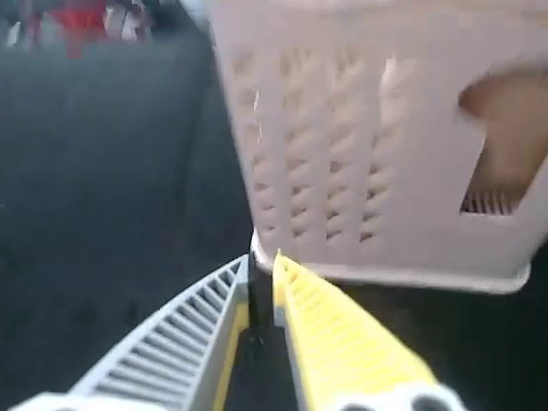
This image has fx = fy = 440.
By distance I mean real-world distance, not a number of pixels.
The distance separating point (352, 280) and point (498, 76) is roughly 13 cm.
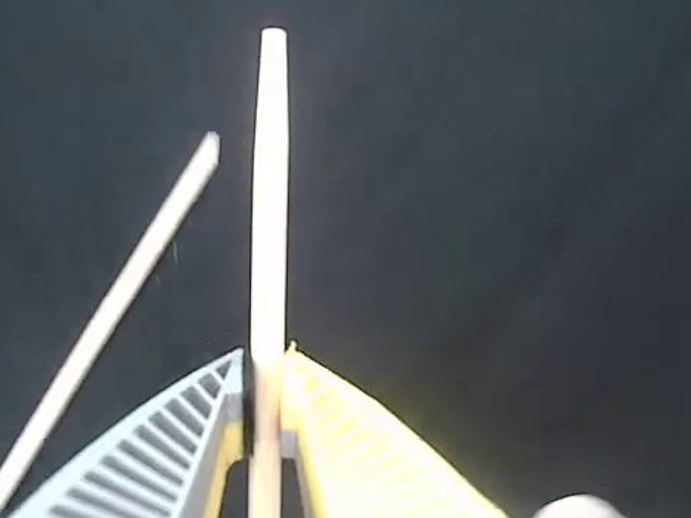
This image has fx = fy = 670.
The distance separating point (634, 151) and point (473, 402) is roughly 12 cm.
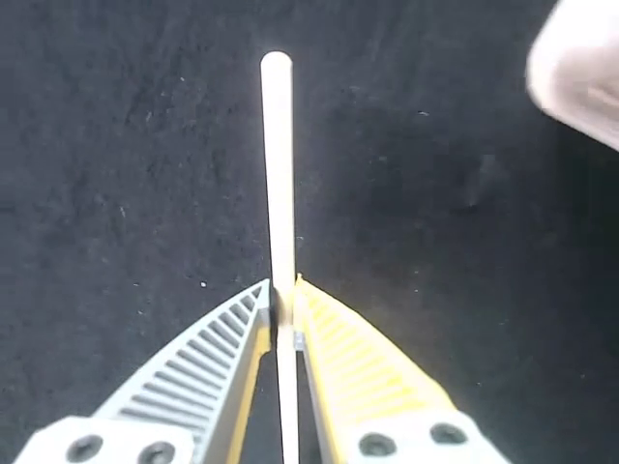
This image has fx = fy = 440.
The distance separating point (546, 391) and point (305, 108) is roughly 16 cm.
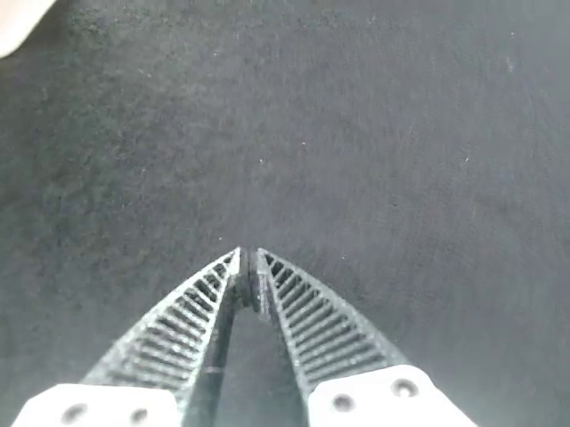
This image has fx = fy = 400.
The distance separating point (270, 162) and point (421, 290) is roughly 9 cm.
